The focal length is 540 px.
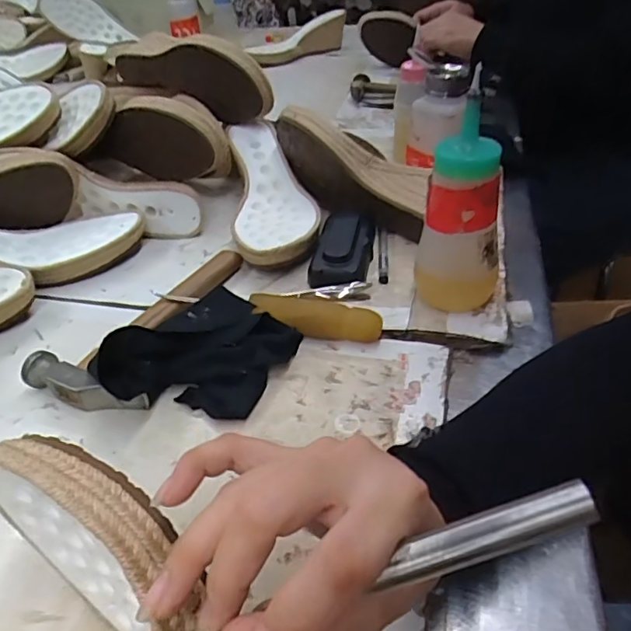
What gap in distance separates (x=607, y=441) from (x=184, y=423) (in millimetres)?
272

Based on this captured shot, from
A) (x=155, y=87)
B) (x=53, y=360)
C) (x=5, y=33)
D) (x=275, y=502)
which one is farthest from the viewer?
(x=5, y=33)

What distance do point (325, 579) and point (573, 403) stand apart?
0.815 feet

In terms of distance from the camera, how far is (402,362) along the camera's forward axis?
39.5cm

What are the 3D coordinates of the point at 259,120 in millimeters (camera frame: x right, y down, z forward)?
(-63, -221, 609)

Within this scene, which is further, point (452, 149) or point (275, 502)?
point (452, 149)

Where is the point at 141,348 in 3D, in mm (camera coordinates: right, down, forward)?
(-117, 22, 362)

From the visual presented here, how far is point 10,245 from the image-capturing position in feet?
1.673

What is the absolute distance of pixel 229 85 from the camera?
58.1 cm

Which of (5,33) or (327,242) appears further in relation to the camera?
(5,33)

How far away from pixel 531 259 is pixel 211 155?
0.331 m

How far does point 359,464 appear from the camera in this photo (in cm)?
19.6

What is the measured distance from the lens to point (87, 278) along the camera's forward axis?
0.512 meters

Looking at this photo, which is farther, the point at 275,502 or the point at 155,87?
the point at 155,87

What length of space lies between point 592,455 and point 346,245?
249mm

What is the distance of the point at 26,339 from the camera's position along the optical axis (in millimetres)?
443

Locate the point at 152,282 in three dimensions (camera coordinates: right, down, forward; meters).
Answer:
(-0.150, -0.030, 0.496)

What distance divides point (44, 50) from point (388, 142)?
2.469 ft

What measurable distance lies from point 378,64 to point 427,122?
55.9 centimetres

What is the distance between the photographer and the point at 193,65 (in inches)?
23.29

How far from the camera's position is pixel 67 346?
43.8 cm

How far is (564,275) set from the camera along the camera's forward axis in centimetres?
107.2

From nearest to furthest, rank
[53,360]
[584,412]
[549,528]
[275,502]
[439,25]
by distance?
[549,528] < [275,502] < [584,412] < [53,360] < [439,25]
